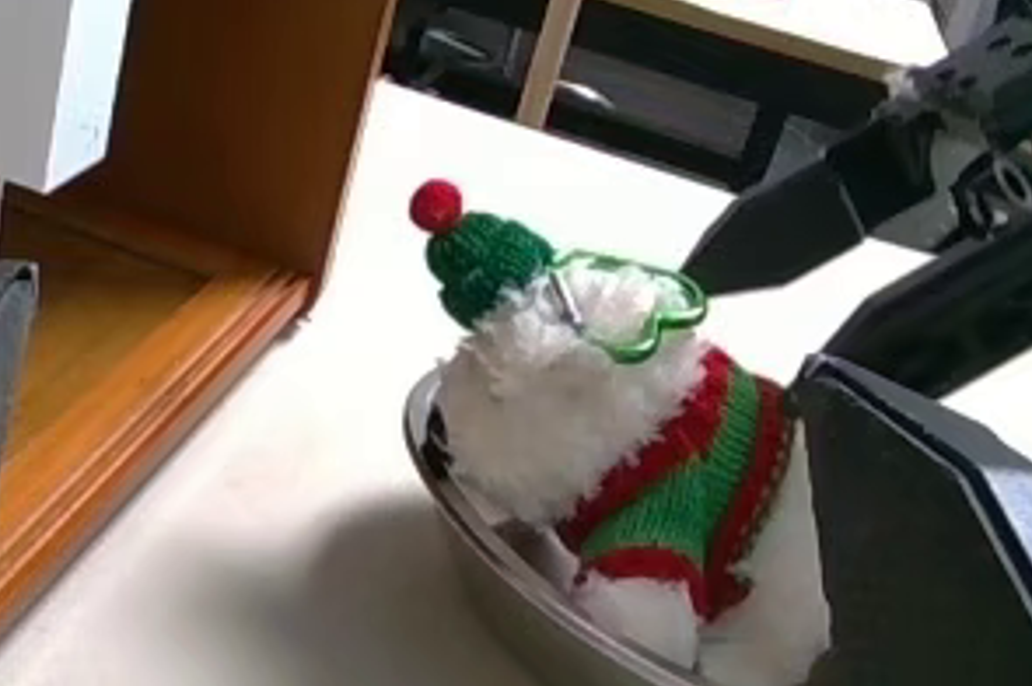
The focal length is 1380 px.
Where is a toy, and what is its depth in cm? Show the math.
Location: (596, 407)
Endpoints: (520, 516), (714, 346)
Size in pixels = sqrt((714 - 520)**2 + (516 - 346)**2) = 258 px
True size ~ 6.3 cm
Depth = focal length * true size / size in pixels = 1380 * 6.3 / 258 = 33.7 cm
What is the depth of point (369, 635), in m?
0.353
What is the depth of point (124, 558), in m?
0.360
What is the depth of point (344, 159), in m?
0.456
